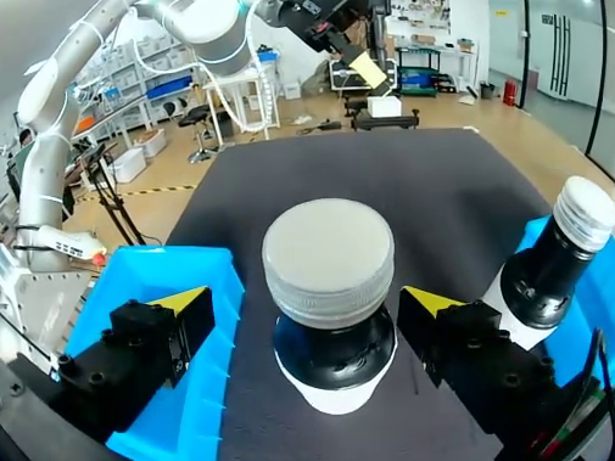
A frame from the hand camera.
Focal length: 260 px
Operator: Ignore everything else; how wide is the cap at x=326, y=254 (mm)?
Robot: about 37mm
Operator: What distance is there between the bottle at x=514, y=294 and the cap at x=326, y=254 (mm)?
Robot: about 128mm
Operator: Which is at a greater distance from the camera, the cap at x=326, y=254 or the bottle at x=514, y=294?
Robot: the bottle
